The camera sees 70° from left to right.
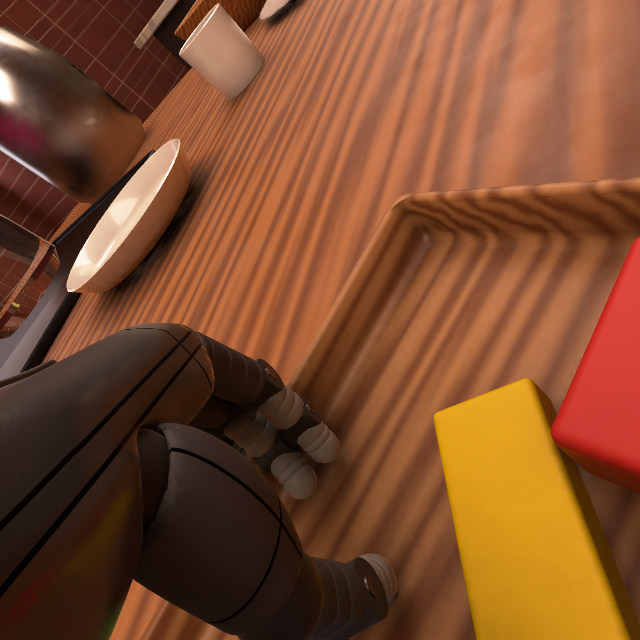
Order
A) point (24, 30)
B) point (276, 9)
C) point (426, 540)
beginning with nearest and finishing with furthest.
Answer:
1. point (426, 540)
2. point (276, 9)
3. point (24, 30)

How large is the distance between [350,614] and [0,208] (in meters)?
3.61

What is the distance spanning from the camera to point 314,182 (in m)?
0.32

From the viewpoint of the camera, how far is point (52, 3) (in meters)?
3.40

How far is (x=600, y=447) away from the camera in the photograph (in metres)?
0.09

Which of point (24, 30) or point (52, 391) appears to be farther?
point (24, 30)

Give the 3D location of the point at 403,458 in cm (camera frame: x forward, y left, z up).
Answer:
(15.1, -2.8, -4.6)

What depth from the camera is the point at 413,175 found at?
0.24m

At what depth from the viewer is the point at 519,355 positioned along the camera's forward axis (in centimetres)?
14.1

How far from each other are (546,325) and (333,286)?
4.68 inches

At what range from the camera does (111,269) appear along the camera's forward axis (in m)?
0.47

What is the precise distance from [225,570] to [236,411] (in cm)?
8.2

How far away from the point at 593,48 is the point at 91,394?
0.24 m

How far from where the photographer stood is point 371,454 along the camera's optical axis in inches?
6.34

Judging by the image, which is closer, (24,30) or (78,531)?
(78,531)

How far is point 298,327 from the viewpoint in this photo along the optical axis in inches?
9.53

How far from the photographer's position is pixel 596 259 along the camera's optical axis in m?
0.14

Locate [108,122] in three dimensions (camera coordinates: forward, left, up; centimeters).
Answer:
(102.1, 47.7, 44.5)

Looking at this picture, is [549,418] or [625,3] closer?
[549,418]

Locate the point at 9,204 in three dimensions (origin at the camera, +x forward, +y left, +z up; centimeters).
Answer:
(297.9, 204.2, 75.9)

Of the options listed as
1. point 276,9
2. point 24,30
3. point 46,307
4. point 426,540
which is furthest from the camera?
point 24,30

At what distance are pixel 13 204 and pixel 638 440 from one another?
3.63 m

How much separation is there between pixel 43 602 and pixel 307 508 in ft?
0.42
